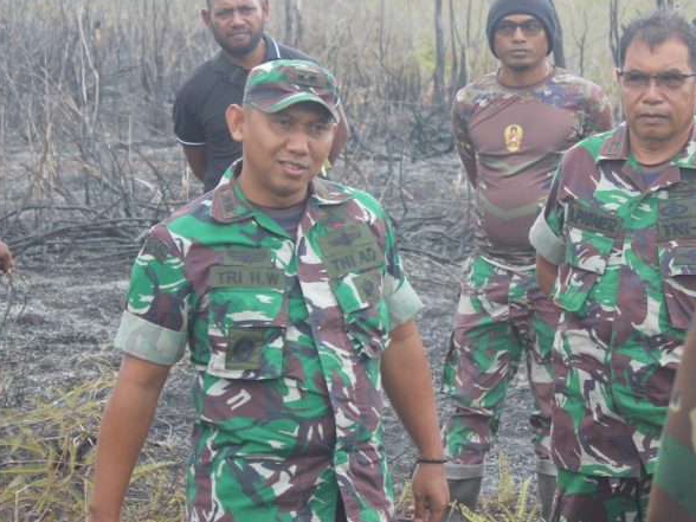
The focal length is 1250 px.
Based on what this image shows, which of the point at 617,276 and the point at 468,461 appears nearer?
the point at 617,276

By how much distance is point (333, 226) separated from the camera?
8.42 feet

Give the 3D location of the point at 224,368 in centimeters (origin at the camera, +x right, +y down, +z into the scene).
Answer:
(-24, 21, 243)

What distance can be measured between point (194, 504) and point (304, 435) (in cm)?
26

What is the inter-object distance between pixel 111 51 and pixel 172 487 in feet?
28.6

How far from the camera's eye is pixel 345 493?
7.96 feet

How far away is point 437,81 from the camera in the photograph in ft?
37.6

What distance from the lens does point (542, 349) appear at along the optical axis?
4.12 m

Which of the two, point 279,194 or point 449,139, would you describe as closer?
point 279,194

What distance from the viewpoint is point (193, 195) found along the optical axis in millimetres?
8565

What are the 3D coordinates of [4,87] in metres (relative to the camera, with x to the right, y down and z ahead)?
(-2.53, -1.28, 9.23)

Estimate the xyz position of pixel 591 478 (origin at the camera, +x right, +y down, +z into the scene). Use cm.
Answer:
(58, 52, 297)

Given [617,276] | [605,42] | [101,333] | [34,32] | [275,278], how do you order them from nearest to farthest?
[275,278]
[617,276]
[101,333]
[34,32]
[605,42]

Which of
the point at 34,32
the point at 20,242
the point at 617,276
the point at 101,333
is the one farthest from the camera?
the point at 34,32

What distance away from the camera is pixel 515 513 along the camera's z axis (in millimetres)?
4435

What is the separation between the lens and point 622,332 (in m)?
2.91

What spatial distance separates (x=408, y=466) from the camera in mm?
4794

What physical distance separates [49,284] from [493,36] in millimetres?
3808

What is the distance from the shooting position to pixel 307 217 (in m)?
2.54

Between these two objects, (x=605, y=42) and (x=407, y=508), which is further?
(x=605, y=42)

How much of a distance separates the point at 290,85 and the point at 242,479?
80 centimetres

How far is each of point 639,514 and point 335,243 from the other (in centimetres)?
104

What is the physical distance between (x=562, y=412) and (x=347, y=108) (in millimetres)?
7469
